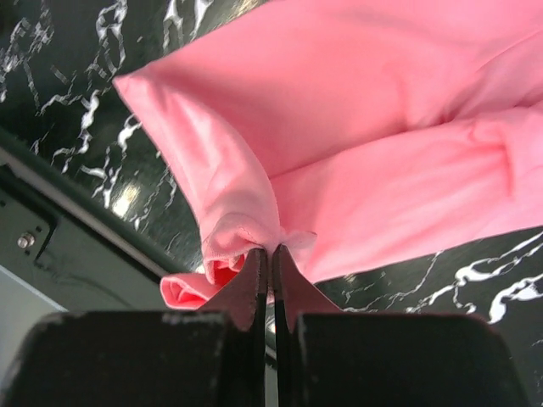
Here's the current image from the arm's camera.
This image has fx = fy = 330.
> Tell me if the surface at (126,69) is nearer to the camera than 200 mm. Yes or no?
no
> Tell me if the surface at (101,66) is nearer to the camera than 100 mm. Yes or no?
no
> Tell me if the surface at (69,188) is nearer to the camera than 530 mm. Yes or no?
yes
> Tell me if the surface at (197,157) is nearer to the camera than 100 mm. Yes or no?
no
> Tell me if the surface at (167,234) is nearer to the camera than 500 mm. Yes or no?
yes
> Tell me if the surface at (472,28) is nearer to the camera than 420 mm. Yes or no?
yes
